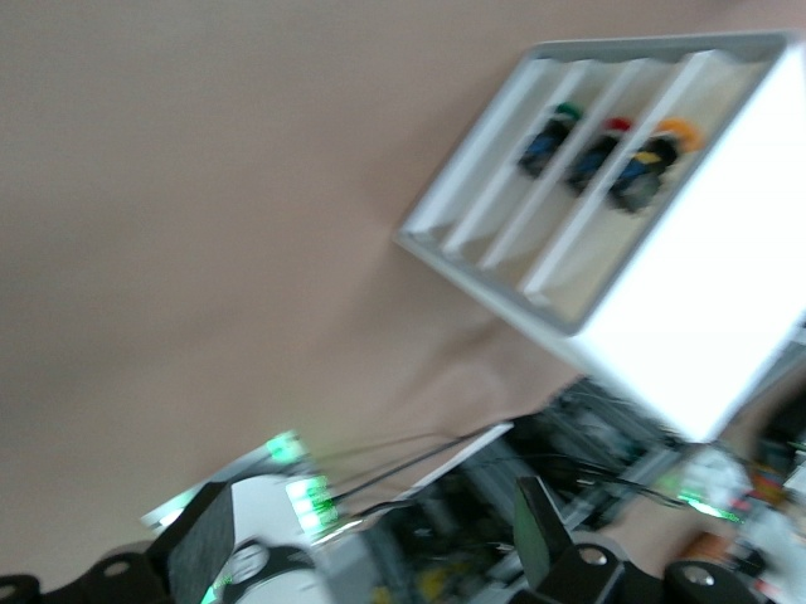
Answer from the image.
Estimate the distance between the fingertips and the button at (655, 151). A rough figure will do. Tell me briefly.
About 0.38 m from the button at (655, 151).

